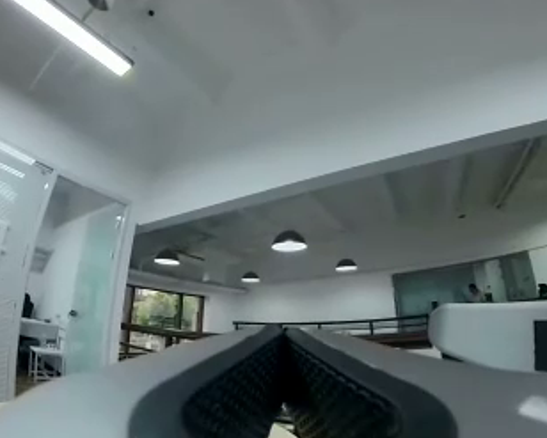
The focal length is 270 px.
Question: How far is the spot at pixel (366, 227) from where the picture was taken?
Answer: Around 24.5 ft.

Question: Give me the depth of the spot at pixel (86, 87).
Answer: Around 8.6 ft.

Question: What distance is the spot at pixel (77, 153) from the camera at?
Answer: Around 8.4 ft.

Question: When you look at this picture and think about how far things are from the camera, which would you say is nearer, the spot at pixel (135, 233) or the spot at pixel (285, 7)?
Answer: The spot at pixel (285, 7).

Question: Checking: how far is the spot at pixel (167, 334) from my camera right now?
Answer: Around 8.2 ft.

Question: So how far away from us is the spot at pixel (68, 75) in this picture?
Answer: Around 7.8 ft.

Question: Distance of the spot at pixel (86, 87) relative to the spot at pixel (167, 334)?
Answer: Around 9.7 ft.

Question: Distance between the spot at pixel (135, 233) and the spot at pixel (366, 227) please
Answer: Around 20.0 ft.

